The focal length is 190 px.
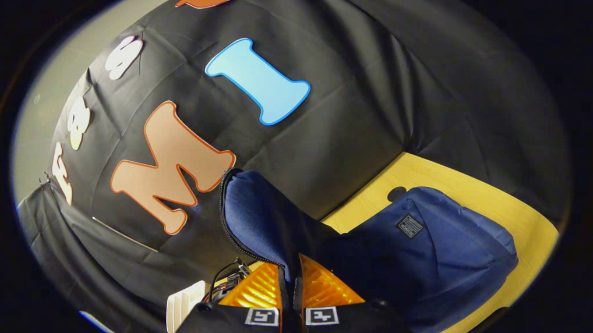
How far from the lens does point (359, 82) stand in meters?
0.48

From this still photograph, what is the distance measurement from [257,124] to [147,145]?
0.34m

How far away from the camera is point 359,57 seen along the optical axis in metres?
0.46

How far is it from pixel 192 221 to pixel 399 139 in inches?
29.43

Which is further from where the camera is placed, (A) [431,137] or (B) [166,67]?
(A) [431,137]

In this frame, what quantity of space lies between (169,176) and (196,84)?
31.0 centimetres

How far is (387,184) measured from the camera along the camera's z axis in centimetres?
52.1

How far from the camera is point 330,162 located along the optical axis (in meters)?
0.54

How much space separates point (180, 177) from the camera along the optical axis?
0.46 meters

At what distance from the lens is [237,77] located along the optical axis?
0.44 m

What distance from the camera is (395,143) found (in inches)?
22.23

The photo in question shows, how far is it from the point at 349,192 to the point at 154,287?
1.07 m

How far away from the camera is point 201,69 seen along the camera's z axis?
42.4 centimetres

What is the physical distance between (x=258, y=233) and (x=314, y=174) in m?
0.43

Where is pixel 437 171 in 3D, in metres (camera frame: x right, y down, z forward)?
(0.381, 0.008, 0.400)

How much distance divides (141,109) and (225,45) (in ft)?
1.09

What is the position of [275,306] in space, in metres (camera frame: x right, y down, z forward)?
(-0.010, 0.077, 0.066)

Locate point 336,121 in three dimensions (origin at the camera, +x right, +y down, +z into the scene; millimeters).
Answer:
(115, -144, 506)

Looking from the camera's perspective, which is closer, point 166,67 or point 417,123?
point 166,67

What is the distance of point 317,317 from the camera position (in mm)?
53
